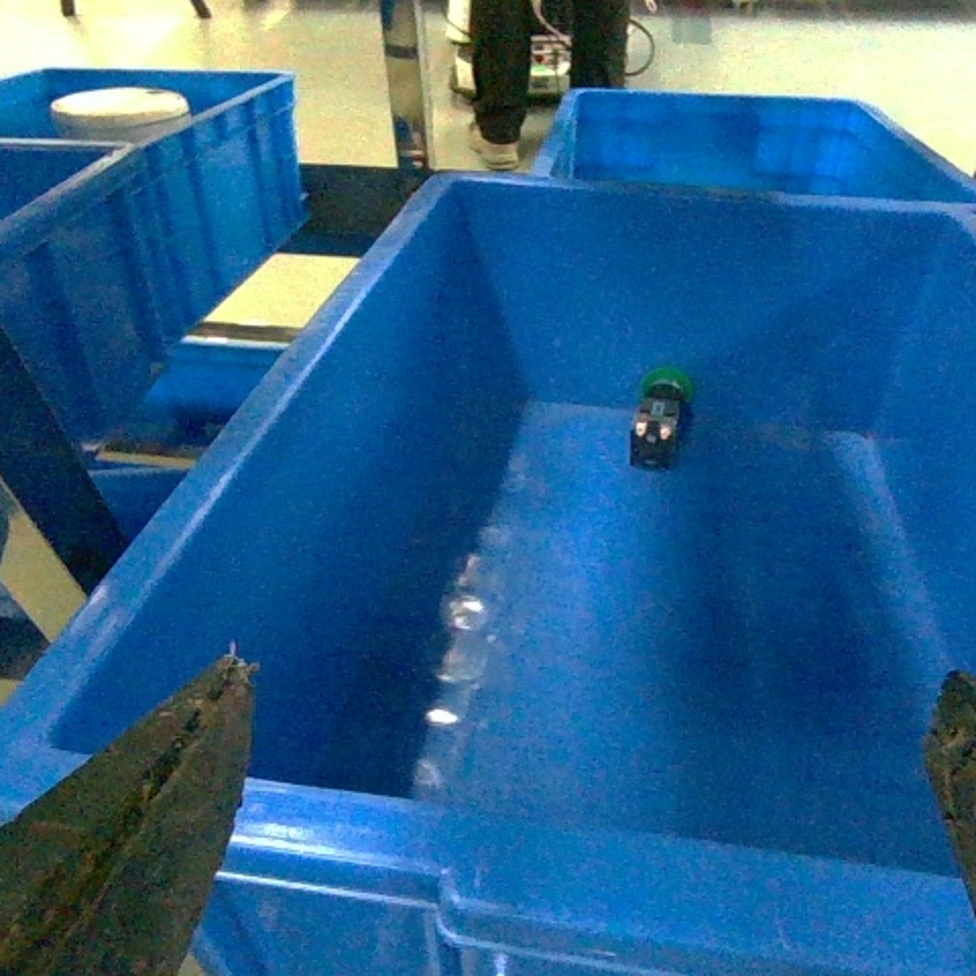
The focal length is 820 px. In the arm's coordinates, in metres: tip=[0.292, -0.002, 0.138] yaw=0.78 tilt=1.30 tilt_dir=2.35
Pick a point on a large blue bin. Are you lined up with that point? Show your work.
Large blue bin: pixel (702, 895)
Going straight down, the gripper lands at: (561, 913)
Error right in the picture ~ 0.028 m
Error up in the picture ~ 0.004 m
Picture right, in the arm's axes = (cos(yaw), sin(yaw)) = (cos(0.78), sin(0.78)) = (0.711, 0.703)
Picture up, in the arm's axes = (-sin(yaw), cos(yaw)) = (-0.703, 0.711)
Move = error right * picture right + error up * picture up = 0.028 * (0.711, 0.703) + 0.004 * (-0.703, 0.711) = (0.017, 0.023) m
Target = tip + move = (0.292, -0.002) + (0.017, 0.023) = (0.309, 0.021) m
Length of the move = sqrt(0.017**2 + 0.023**2) = 0.029 m
Lined up (within 0.02 m)? 0.029 >= 0.02, so no
